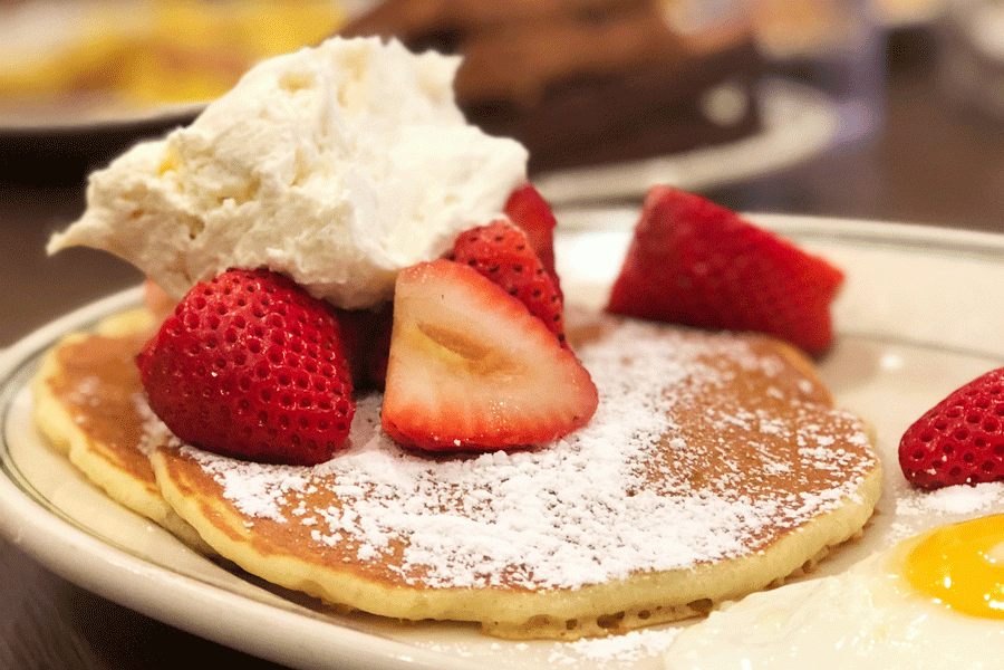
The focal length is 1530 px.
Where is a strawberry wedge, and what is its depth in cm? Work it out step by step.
Location: (476, 366)
Endpoints: (394, 313), (575, 429)
Size in the image = sqrt((575 - 394)**2 + (429 - 313)**2) = 215 px
True size ~ 3.2 cm
Depth = focal length * true size / size in the image = 1530 * 3.2 / 215 = 22.8 cm
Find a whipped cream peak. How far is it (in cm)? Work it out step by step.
Location: (306, 178)
Endpoints: (51, 241), (513, 141)
Size in the image = sqrt((513 - 51)**2 + (241 - 141)**2) = 473 px
True size ~ 7.3 cm
Depth = focal length * true size / size in the image = 1530 * 7.3 / 473 = 23.6 cm
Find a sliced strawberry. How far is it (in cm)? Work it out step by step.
Location: (723, 274)
Endpoints: (631, 245), (828, 307)
Size in the image = sqrt((828 - 631)**2 + (307 - 245)**2) = 207 px
True size ~ 3.8 cm
Depth = focal length * true size / size in the image = 1530 * 3.8 / 207 = 28.1 cm
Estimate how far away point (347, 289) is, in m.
0.237
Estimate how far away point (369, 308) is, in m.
0.245
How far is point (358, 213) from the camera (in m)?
0.233
